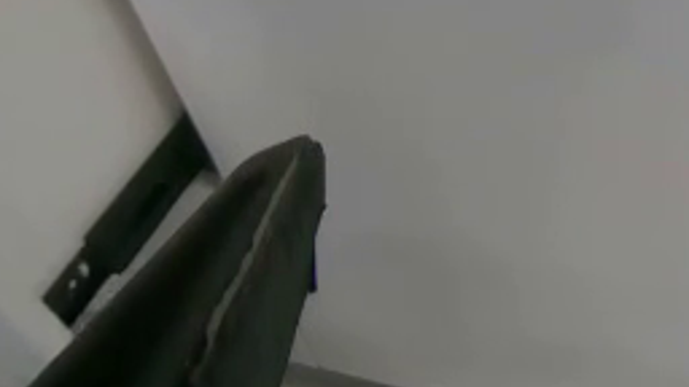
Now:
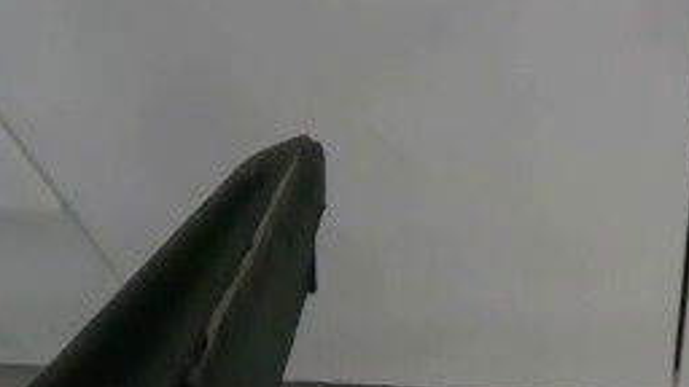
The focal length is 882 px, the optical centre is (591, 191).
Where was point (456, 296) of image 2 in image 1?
[600, 347]
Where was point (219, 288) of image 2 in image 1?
on the gripper
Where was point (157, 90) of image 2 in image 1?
[343, 105]
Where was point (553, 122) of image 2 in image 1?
out of view
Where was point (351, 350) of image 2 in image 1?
[480, 376]
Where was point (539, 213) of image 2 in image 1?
out of view
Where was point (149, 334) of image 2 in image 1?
on the gripper
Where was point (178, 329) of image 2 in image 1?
on the gripper
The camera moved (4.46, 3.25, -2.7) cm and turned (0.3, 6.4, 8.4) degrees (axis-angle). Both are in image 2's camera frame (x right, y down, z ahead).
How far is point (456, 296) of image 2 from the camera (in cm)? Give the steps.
Match in image 1: (600, 347)
Lens distortion: small
With the camera's turn undone = (600, 347) rotated by (-0.3, -6.4, -8.4) degrees = (525, 357)
Disparity in x = 525 - 456 = 69 px
Pixels from centre = 525 - 591 = -66 px
Depth = (focal length · move right - pixels from centre · move ahead) / disparity = (882 · 4.46 - (-66) · (-2.7)) / 69 = (3933.72 - 178.2) / 69 = 3755.52 / 69 = 54.4 cm
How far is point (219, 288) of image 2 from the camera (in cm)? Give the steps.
Match in image 1: it moves with the camera, so can't triangulate
Depth by eye ≈ 9.2 cm
